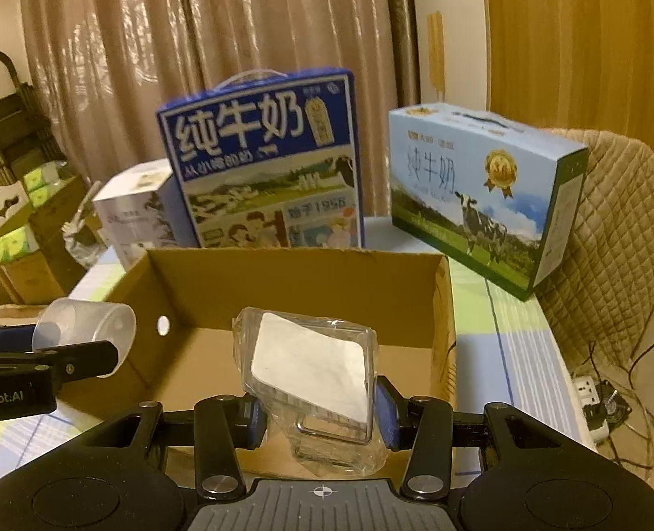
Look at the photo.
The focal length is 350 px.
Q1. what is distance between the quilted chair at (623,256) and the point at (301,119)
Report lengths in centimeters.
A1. About 64.9 cm.

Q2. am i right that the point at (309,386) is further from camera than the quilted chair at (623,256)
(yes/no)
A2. No.

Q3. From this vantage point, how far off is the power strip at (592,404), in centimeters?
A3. About 46.9 cm.

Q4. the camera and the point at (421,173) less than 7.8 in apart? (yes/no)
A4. No.

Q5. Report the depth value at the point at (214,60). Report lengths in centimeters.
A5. About 116.7 cm.

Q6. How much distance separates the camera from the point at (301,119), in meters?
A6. About 0.376 m.

